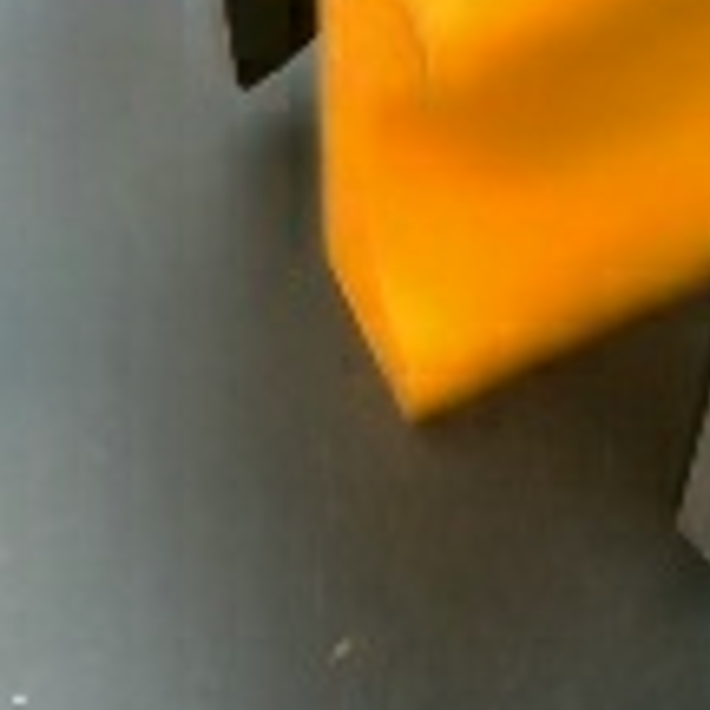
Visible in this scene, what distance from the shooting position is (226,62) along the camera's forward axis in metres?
0.168

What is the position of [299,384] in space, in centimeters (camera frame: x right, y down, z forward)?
(-0.8, 0.3, 14.7)

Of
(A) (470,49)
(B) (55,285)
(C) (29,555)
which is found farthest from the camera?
(B) (55,285)

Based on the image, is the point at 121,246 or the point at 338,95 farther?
the point at 121,246

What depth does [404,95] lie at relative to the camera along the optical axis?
4.82 inches

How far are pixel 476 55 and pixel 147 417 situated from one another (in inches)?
2.39

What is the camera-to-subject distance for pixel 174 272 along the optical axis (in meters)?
0.158

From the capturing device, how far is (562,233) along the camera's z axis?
13.6 centimetres

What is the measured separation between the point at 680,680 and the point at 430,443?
4.1cm

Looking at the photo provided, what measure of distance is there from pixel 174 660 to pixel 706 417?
68 mm

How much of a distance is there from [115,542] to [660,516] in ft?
0.235

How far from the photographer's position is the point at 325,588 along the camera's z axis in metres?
0.129

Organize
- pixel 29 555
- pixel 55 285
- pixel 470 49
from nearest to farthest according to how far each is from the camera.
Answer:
pixel 470 49, pixel 29 555, pixel 55 285

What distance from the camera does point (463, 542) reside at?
0.437 feet

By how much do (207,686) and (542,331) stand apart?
58 millimetres

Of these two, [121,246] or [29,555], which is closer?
[29,555]

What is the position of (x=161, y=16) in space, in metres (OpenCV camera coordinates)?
(-0.035, -0.046, 0.191)

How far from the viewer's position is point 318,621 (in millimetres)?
127

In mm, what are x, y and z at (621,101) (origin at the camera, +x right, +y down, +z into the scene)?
(34, -24, 129)

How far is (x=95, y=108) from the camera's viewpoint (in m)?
0.177

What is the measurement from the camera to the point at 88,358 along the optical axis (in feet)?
0.488

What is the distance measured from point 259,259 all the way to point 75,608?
0.050 m
